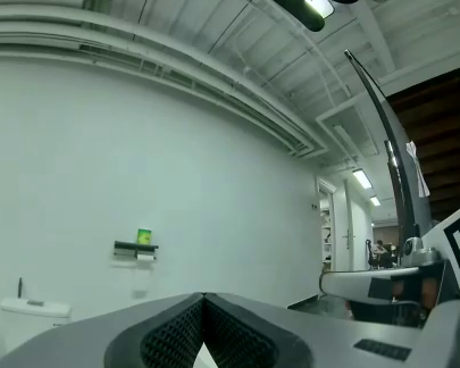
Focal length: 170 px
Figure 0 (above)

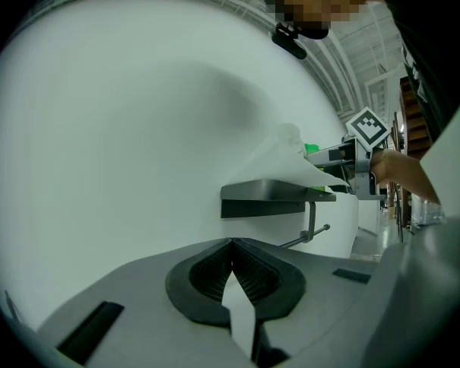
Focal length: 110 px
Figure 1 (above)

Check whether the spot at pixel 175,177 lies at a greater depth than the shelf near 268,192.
yes

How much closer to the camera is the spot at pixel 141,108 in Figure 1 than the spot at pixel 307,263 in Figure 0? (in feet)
7.1 feet

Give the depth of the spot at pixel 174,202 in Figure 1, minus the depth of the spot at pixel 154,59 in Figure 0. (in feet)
-3.7 feet

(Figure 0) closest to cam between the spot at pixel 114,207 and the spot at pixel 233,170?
the spot at pixel 114,207

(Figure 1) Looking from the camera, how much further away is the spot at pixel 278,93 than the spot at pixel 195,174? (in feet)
0.5 feet

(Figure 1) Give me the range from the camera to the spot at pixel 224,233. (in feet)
0.6 feet

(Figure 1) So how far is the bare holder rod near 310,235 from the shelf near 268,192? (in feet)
0.5 feet

